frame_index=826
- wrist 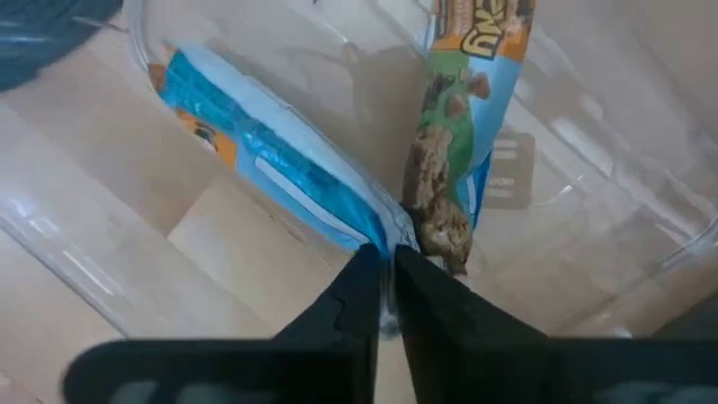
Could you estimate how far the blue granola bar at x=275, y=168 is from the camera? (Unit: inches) 4.6
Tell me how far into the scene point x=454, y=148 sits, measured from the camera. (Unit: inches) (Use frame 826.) 4.4
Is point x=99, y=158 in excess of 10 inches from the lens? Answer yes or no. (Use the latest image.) no
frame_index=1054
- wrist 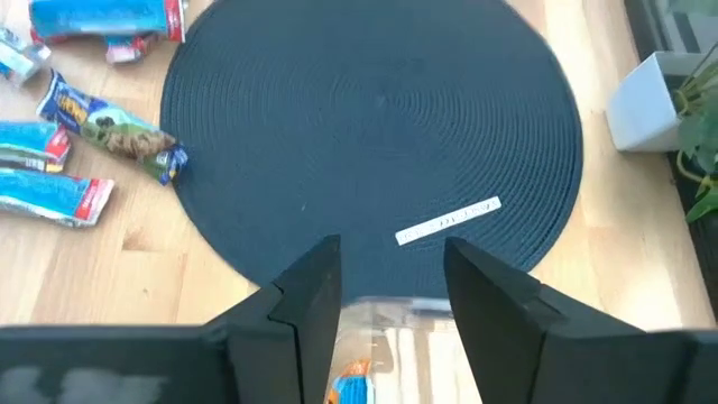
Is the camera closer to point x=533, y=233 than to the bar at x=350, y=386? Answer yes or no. no
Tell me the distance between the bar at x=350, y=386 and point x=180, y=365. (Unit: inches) 8.7
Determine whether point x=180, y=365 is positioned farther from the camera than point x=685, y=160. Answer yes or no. no
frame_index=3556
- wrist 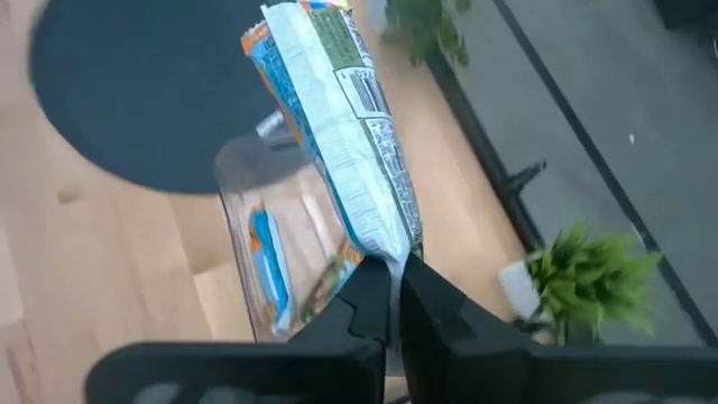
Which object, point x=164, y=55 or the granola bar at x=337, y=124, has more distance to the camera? point x=164, y=55
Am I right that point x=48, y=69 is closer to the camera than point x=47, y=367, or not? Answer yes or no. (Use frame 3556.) no
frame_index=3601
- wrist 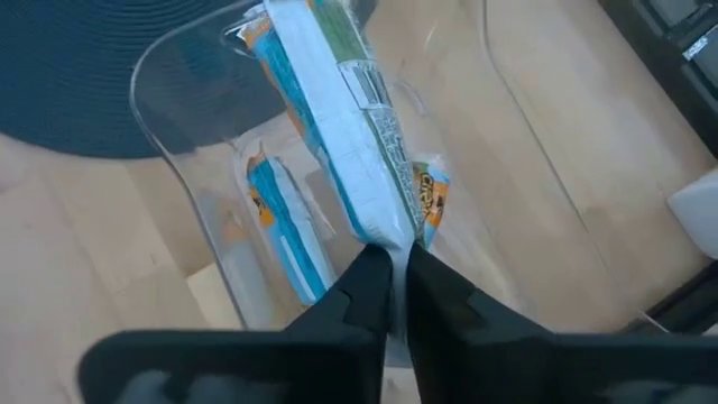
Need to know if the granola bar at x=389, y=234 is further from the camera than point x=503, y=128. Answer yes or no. no
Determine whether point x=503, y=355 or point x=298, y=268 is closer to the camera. point x=503, y=355
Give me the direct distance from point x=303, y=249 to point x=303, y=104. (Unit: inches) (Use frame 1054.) 5.2
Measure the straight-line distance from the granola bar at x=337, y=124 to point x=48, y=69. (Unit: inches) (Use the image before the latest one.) 19.2
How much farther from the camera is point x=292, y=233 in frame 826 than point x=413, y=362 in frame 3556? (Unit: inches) 3.5
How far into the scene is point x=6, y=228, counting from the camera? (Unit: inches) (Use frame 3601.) 9.6
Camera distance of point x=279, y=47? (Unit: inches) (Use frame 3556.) 4.3
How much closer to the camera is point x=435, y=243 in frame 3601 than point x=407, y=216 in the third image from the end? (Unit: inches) 1.6
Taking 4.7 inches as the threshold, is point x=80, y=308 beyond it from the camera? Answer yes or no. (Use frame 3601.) yes
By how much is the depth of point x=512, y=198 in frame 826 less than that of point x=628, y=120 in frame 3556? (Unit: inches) 63.1
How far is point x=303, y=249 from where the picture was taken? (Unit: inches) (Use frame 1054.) 11.1
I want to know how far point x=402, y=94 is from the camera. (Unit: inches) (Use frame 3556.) 20.6
